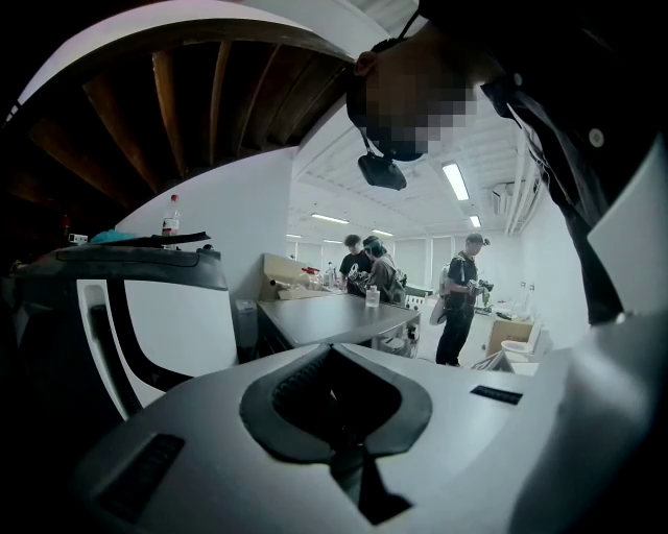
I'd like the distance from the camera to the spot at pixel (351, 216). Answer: 470.0 cm.
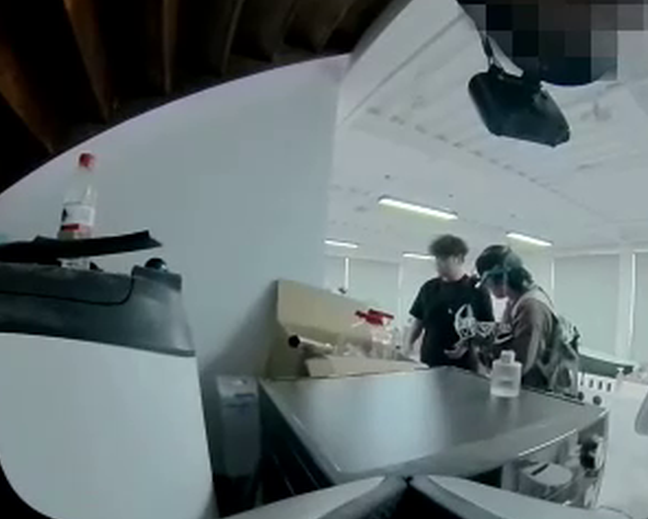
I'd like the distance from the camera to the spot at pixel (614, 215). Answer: 359.8 cm.
